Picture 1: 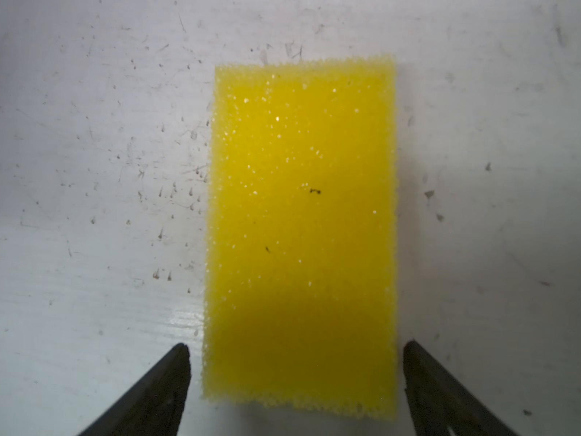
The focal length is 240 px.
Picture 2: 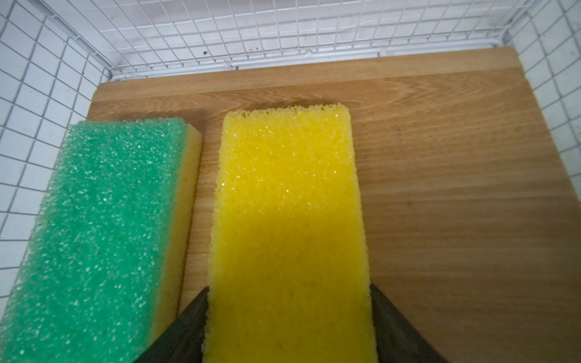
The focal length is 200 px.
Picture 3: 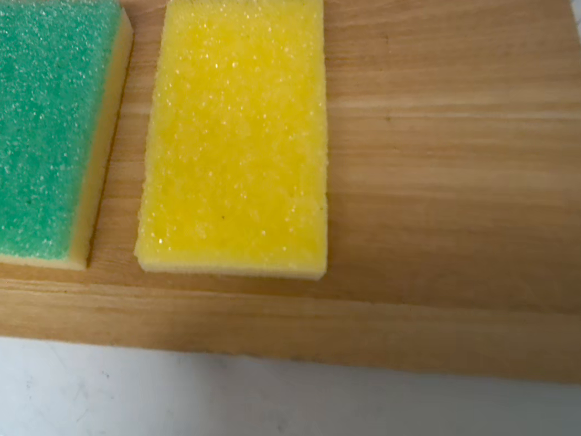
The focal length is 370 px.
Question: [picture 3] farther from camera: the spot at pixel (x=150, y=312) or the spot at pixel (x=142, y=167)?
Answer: the spot at pixel (x=142, y=167)

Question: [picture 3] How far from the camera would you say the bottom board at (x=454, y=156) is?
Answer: about 17.3 cm

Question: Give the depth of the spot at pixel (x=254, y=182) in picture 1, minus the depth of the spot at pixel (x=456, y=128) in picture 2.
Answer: -2.5 cm

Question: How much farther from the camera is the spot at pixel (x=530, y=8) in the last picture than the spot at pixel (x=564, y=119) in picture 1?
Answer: 11.0 cm

